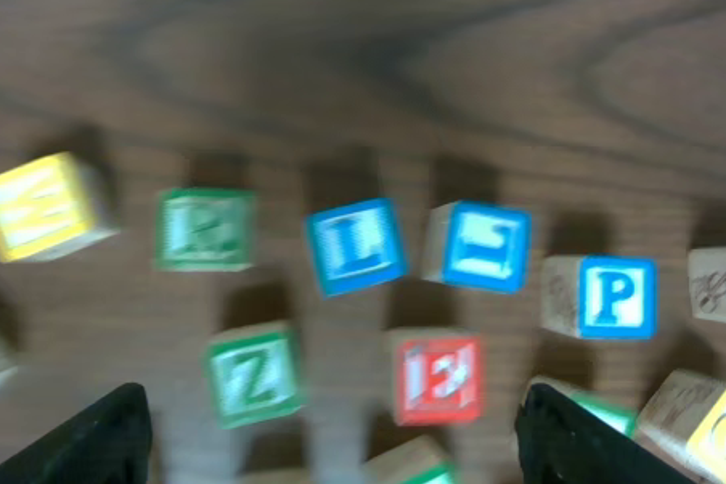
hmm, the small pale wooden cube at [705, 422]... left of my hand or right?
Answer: Right for the small pale wooden cube at [705, 422].
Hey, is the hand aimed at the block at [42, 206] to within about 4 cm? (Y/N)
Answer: N
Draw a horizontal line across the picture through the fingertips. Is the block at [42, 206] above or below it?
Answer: In the picture, the block at [42, 206] is above the fingertips.
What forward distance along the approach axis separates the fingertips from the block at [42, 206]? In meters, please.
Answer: 0.097 m forward.
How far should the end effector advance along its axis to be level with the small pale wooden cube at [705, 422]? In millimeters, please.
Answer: Around 75 mm to go.
